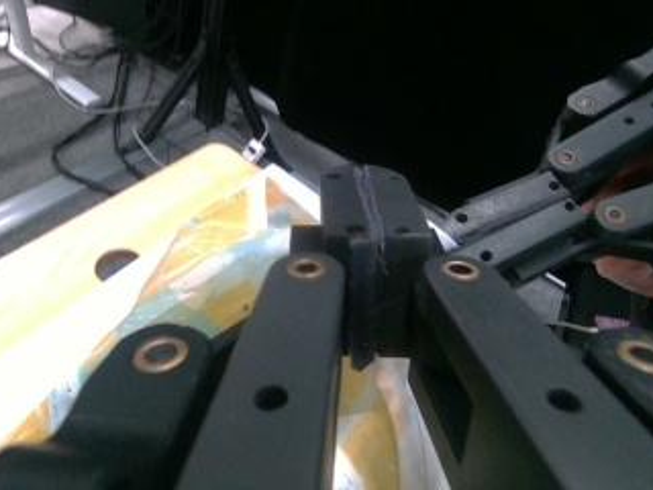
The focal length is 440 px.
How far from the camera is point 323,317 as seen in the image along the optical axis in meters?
0.069

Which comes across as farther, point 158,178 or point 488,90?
point 488,90

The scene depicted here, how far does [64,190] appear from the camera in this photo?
4.121 ft

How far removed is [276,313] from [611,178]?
0.469 feet

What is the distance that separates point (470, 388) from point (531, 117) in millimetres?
1287

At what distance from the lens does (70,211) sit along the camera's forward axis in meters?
1.220

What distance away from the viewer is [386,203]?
4.13 inches

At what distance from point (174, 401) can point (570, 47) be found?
1.270 metres

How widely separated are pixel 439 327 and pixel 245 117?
1.609m

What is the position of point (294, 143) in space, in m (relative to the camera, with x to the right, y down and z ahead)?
(-0.121, -0.387, 1.691)

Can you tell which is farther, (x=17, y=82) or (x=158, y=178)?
(x=17, y=82)

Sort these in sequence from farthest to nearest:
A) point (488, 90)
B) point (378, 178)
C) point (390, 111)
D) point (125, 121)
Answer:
point (125, 121) > point (390, 111) > point (488, 90) > point (378, 178)

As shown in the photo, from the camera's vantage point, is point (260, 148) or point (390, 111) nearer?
point (390, 111)

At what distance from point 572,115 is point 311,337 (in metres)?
0.140

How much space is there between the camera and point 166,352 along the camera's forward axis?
0.064 m

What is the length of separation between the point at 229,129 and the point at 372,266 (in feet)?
5.547

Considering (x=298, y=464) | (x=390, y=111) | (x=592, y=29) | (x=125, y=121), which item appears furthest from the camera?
(x=125, y=121)

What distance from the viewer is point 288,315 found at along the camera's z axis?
69mm

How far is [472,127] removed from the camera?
1.271 m

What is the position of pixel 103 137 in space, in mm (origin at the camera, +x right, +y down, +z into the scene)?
(-729, -350, 1432)

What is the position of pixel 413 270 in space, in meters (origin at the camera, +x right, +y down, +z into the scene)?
(0.018, 0.005, 0.091)

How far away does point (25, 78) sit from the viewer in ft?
4.943

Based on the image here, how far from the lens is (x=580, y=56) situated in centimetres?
105.3
